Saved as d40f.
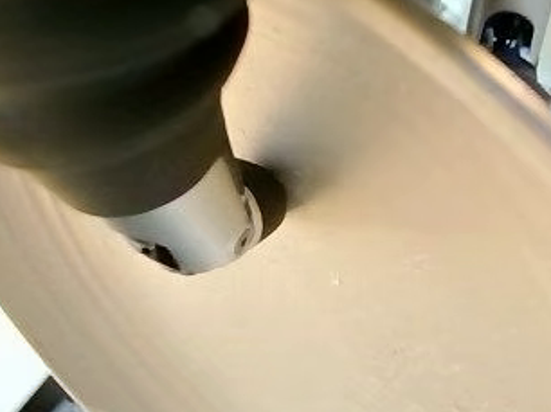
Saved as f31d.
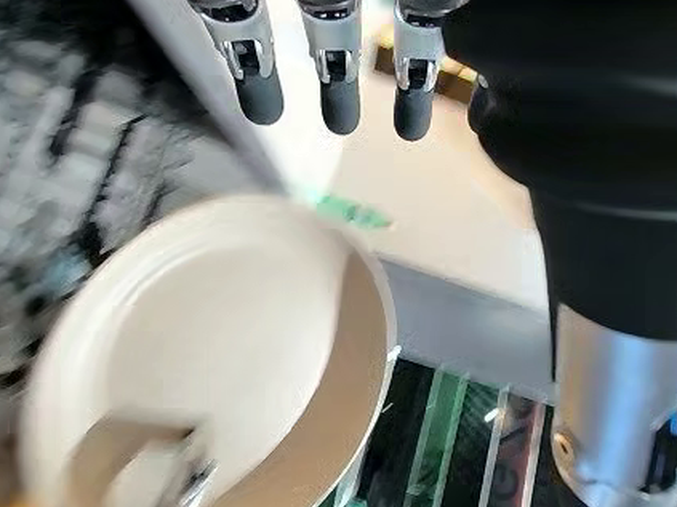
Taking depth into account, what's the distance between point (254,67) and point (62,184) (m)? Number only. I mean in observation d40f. 0.046
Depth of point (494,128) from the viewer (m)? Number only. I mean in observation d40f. 0.069
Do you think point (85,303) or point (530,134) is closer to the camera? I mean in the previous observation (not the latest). point (530,134)
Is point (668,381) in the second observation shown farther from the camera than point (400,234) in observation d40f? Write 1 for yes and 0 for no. 0
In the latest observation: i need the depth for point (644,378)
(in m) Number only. 0.079
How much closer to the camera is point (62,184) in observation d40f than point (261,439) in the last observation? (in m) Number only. 0.273
